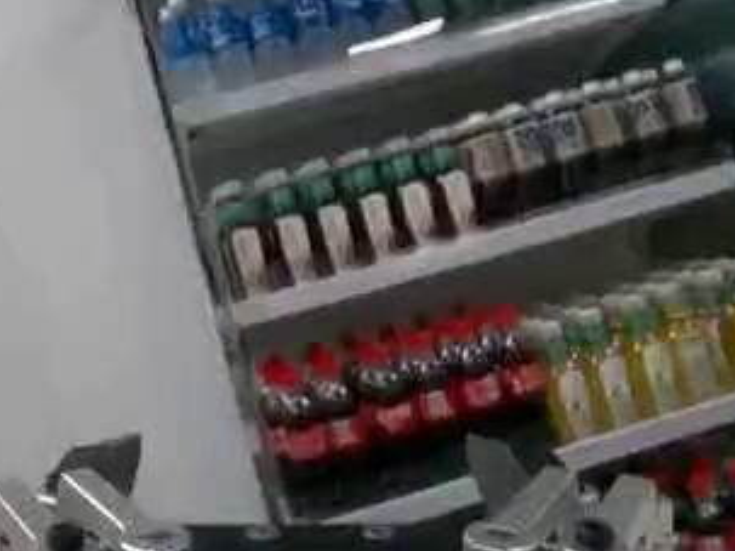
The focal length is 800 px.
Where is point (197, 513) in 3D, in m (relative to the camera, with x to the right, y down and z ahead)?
(-0.375, 0.521, 1.731)

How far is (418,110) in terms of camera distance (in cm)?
164.9

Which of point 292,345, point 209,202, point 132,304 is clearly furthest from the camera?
point 132,304

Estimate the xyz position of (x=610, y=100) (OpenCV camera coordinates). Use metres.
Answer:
(0.404, -0.297, 1.413)

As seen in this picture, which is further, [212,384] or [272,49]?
[212,384]

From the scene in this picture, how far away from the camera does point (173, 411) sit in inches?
68.50

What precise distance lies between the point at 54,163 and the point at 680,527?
1427mm

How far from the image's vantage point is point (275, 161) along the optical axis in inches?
63.61

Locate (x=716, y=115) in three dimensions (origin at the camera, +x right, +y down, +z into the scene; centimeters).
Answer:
(59.2, -27.6, 145.8)

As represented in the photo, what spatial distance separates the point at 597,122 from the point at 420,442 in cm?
61.4

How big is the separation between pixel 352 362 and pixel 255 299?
0.654 feet

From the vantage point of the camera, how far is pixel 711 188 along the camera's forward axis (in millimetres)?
1427

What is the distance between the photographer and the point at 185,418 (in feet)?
5.719

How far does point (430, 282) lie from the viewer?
5.469 feet

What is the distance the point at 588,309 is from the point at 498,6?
0.546 metres

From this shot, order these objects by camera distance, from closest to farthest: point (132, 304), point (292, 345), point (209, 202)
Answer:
point (209, 202)
point (292, 345)
point (132, 304)

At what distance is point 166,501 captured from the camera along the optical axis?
5.655 feet

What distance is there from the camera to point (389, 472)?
4.253 ft

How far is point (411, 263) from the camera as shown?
1.291 meters

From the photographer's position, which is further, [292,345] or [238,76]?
[292,345]

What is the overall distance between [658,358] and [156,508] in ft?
3.479

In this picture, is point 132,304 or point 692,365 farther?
point 132,304

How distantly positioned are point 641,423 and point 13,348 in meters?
1.268
